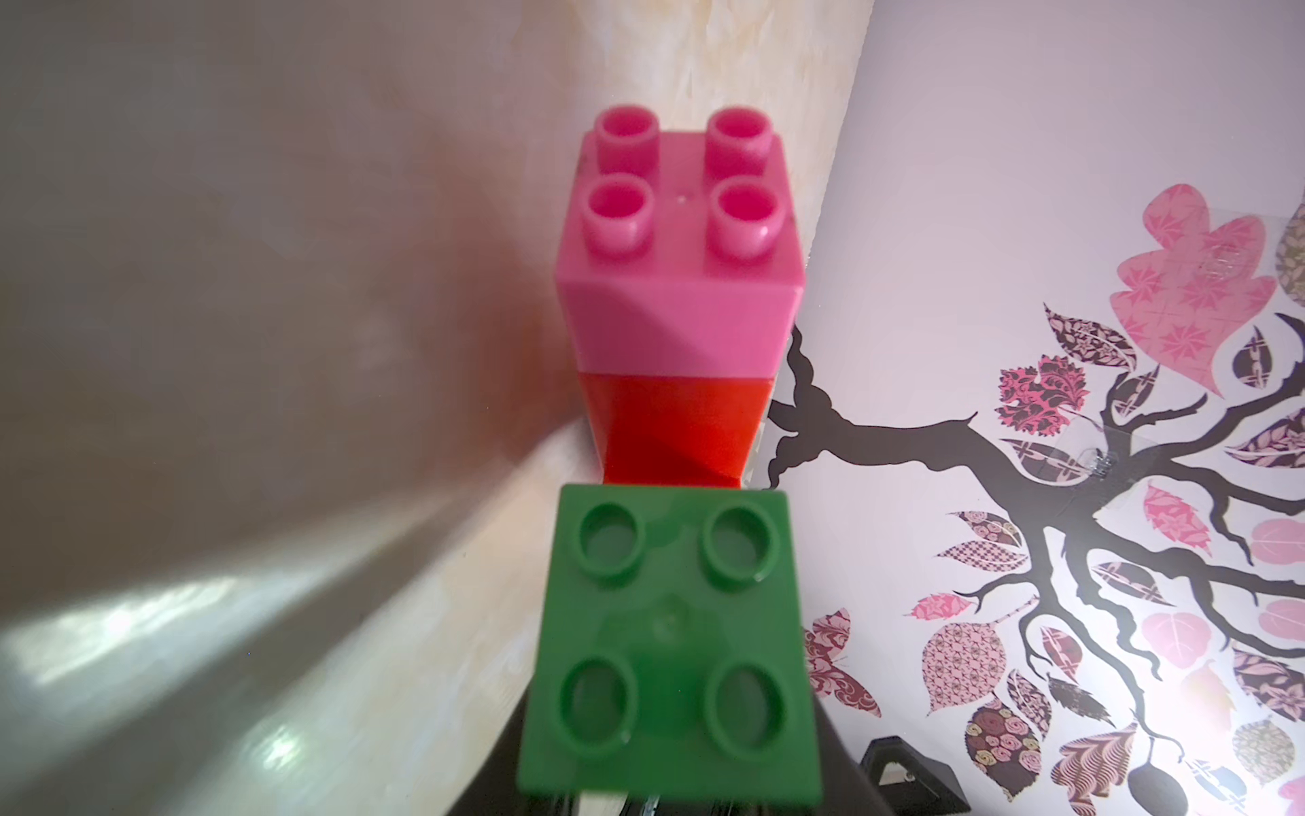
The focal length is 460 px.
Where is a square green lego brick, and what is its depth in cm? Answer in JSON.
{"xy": [668, 709], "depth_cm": 5.5}
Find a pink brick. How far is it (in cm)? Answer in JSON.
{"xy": [682, 281], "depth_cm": 6.0}
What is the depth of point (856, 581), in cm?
65.1
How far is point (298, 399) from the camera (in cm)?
6.0
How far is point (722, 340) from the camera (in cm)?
6.8
